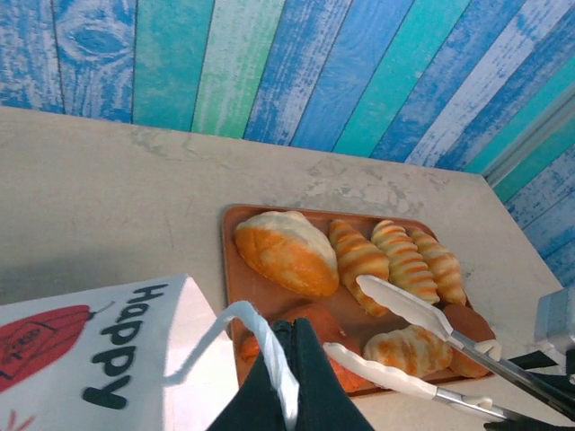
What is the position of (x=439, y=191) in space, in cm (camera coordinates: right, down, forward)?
(32.1, -5.2, 74.5)

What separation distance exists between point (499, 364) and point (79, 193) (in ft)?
1.596

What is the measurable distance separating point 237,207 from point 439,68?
0.445 m

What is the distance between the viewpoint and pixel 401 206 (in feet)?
2.177

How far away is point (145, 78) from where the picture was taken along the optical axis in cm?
52.4

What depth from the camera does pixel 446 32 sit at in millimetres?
575

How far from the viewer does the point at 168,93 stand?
0.551 metres

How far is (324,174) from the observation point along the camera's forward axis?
643 millimetres

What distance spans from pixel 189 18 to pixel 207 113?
0.501 ft

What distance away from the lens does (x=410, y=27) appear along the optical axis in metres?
0.555

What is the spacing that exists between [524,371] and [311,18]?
0.501 m

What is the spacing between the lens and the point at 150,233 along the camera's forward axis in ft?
1.445

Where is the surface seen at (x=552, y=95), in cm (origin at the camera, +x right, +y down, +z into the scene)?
(56.1, -25.6, 73.7)

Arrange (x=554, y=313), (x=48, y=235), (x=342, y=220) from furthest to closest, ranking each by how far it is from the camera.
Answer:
(x=342, y=220), (x=48, y=235), (x=554, y=313)

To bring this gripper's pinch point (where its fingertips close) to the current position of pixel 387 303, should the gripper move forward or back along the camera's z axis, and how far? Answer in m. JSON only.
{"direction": "forward", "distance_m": 0.234}

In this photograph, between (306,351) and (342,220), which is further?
(342,220)

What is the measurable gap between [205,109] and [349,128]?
0.278 m

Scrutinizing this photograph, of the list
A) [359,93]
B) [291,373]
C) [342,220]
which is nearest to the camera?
[291,373]

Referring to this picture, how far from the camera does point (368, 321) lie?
469 millimetres

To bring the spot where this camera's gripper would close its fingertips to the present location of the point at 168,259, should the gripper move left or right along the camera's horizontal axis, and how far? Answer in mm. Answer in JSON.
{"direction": "left", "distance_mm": 147}

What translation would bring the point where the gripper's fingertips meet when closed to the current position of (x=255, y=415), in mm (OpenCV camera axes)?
(-6, -3, -42)

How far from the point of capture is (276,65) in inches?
21.91

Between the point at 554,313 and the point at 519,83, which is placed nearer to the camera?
the point at 554,313

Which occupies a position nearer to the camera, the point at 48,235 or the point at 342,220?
the point at 48,235

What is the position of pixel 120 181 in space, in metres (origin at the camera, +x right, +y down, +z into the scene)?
(-0.228, -0.046, 0.473)

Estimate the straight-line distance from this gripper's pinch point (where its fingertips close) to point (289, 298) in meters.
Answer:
0.359

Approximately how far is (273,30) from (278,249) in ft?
1.066
